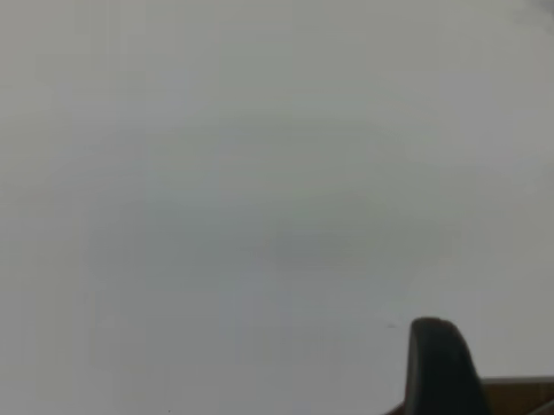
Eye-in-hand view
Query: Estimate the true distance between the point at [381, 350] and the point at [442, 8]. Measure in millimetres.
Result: The distance is about 543 millimetres.
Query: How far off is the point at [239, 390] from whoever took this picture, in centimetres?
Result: Somewhere near 46.9 centimetres.
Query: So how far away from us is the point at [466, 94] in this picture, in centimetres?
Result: Roughly 56.2 centimetres from the viewpoint.
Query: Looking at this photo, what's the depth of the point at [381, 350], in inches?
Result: 4.3 inches from the camera.
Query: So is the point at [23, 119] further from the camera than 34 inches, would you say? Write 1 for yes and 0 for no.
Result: 0
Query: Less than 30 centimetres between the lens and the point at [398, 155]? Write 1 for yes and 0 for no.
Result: 0
